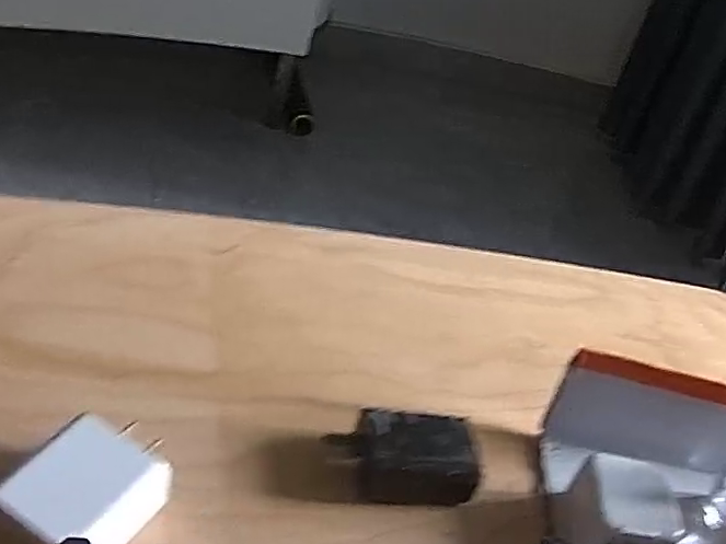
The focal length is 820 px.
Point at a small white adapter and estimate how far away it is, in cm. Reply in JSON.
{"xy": [93, 484], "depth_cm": 26.0}
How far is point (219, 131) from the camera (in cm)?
128.5
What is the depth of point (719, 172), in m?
1.282
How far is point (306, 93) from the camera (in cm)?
139.4
